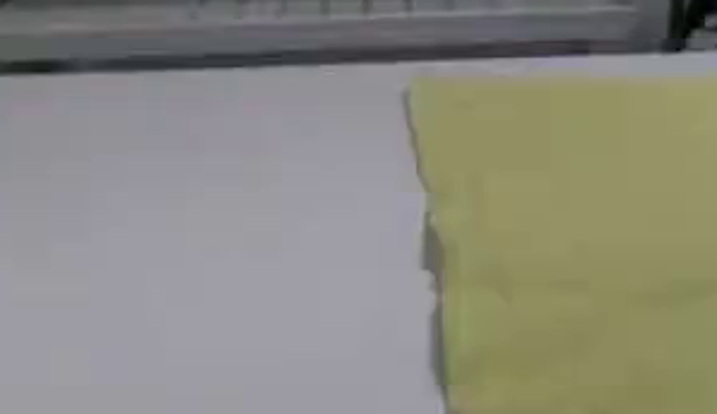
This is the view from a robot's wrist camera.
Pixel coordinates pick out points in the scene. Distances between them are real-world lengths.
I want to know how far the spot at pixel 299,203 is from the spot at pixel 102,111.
It's about 212 millimeters.

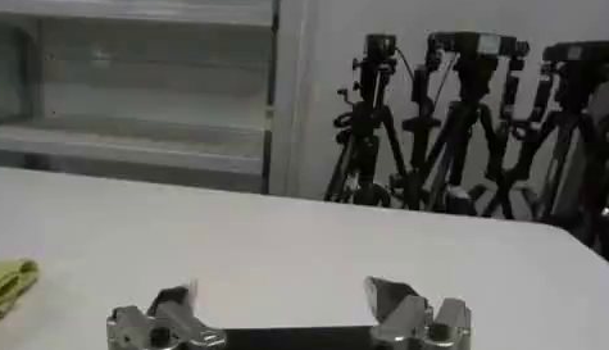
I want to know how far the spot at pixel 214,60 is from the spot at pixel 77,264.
It's about 1105 millimeters.

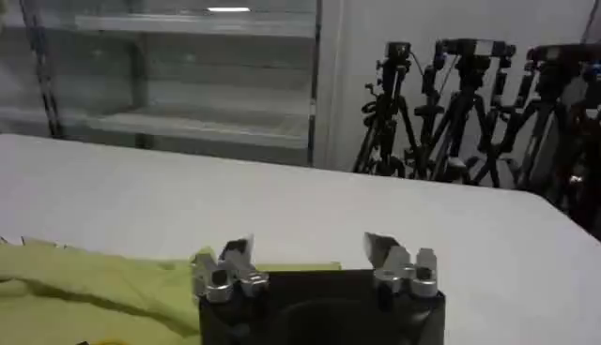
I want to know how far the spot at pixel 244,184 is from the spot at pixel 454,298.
It's about 363 millimeters.

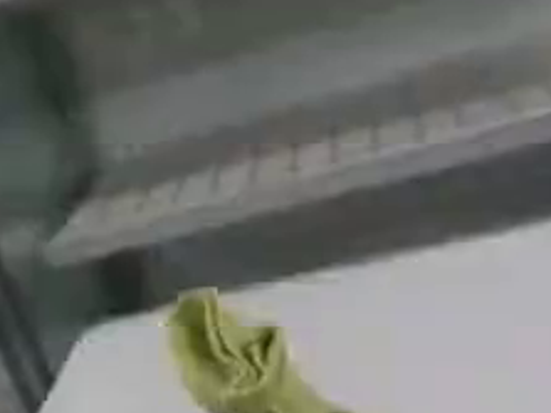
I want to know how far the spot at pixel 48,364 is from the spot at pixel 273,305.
It's about 581 millimeters.

